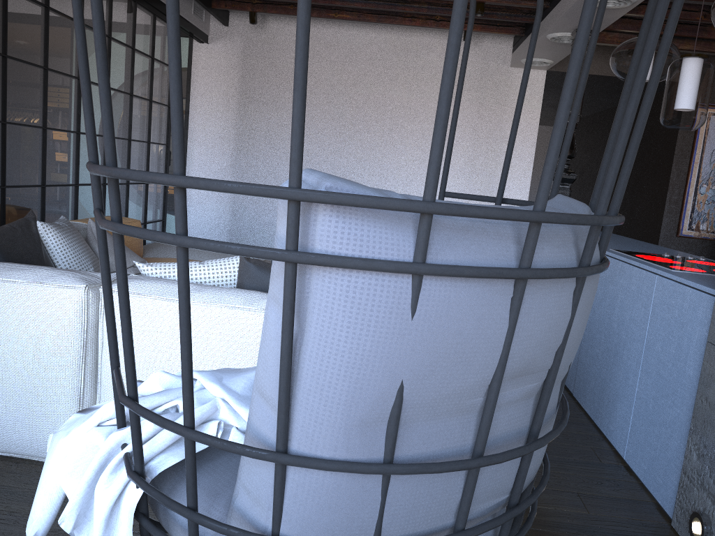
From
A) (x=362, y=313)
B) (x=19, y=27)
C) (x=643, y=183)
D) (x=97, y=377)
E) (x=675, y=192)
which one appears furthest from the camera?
(x=643, y=183)

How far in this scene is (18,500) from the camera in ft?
6.31

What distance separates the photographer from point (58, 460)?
2.87 ft

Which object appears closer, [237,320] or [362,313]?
[362,313]

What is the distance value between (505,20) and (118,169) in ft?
18.8

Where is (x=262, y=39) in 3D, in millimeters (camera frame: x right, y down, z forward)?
(-1066, -2603, 6928)

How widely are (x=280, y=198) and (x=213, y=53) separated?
7.04m

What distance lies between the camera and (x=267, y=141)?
7.10 meters

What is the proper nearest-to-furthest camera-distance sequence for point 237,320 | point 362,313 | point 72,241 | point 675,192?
point 362,313 → point 237,320 → point 72,241 → point 675,192

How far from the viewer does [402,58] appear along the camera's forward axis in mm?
6858

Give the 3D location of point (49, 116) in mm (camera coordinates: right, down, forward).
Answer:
(-2025, -1019, 4067)

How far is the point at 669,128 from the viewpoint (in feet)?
9.58

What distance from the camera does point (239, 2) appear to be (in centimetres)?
625

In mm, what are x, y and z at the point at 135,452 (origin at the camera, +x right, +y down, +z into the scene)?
(-268, 218, 748)

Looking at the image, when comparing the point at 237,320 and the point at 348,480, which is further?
the point at 237,320

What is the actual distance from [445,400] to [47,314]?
1823 mm

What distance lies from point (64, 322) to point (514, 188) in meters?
5.74

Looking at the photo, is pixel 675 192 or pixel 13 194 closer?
pixel 13 194

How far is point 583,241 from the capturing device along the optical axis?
2.48ft

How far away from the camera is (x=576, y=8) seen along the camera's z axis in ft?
14.4

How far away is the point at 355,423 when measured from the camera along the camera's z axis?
0.62m

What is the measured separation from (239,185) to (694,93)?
2879mm

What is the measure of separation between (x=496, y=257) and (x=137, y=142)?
5.38 m
